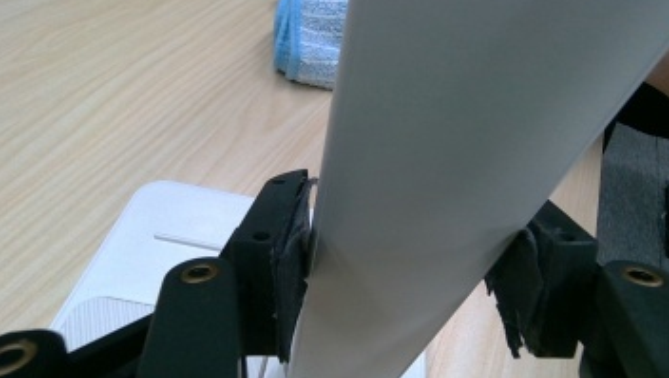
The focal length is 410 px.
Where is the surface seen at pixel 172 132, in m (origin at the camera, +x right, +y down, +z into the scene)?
(-0.110, -0.039, 0.289)

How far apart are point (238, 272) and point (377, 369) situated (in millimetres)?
101

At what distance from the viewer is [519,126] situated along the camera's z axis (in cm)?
6.0

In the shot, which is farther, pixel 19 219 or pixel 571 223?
pixel 19 219

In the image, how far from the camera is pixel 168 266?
216 millimetres

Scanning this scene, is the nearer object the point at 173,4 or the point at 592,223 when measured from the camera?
the point at 592,223

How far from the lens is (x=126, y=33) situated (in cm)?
35.1

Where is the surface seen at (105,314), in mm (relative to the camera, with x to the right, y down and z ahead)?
(-111, 61, 208)

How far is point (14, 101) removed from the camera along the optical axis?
0.950 feet

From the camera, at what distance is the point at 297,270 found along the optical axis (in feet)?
0.30

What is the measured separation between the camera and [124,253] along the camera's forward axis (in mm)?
223

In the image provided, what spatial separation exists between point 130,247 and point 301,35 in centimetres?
19.2

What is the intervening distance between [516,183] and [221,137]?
251 mm

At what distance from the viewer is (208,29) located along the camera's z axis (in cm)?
37.0

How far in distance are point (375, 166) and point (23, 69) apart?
1.123 feet

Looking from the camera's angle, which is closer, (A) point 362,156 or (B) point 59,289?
(A) point 362,156

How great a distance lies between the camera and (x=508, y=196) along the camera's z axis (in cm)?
7.1
